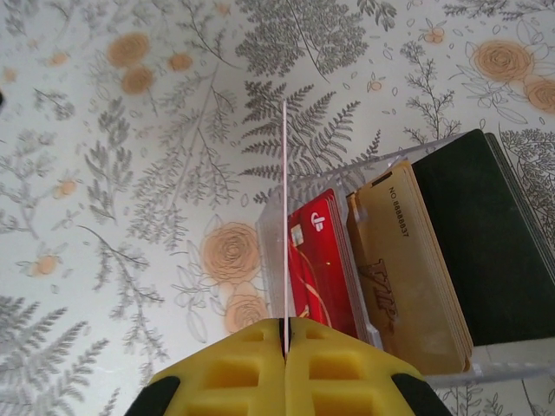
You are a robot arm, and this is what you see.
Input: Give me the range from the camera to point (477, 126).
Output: 22.8 centimeters
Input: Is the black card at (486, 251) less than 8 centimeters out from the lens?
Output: nope
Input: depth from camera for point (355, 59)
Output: 26.3 centimeters
